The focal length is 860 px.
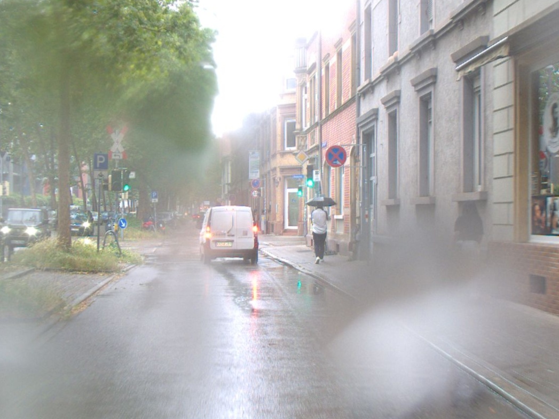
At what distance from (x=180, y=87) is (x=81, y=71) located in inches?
1322

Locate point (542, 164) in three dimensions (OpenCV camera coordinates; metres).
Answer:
(3.94, -0.65, 13.13)

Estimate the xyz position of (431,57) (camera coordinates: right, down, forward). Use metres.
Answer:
(3.15, -3.01, 18.14)

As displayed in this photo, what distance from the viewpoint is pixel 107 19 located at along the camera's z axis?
2112 centimetres

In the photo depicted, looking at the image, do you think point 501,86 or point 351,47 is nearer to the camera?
point 501,86

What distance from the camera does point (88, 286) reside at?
55.6ft

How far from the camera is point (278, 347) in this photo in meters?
10.00

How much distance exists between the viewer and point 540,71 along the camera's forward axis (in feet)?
43.1

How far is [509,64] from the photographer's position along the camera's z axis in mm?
13637

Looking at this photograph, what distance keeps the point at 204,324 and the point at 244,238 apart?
49.7 ft

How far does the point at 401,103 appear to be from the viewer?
817 inches

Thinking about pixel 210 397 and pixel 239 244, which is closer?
pixel 210 397

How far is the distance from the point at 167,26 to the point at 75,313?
549 inches

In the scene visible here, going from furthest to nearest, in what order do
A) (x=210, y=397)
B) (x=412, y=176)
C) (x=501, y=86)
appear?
(x=412, y=176), (x=501, y=86), (x=210, y=397)

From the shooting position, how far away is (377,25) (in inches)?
928

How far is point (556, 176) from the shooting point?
12996mm

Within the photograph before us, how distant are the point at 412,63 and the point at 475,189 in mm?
4909

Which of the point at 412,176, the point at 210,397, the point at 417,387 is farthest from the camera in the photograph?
the point at 412,176

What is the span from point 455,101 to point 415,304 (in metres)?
4.31

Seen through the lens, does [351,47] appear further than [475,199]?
Yes

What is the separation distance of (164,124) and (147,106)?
209cm

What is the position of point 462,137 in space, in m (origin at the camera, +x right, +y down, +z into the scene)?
(3.37, -1.27, 16.09)

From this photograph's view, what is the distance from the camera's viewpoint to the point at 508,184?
1374 cm
